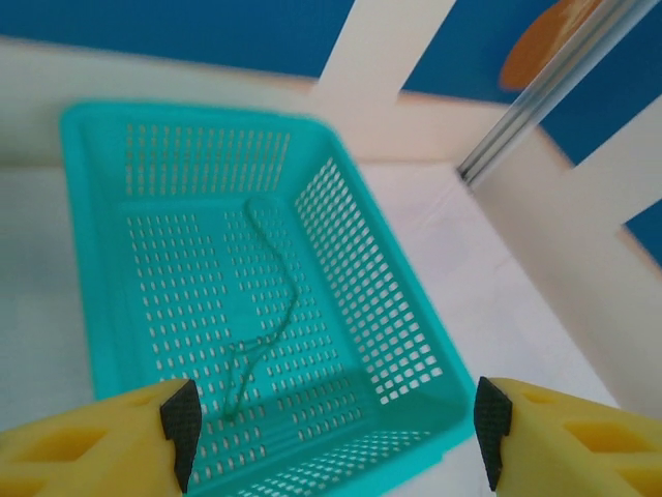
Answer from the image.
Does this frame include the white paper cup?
No.

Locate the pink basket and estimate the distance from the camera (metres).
Not visible.

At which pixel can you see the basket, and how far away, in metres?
(362, 281), 0.41 m

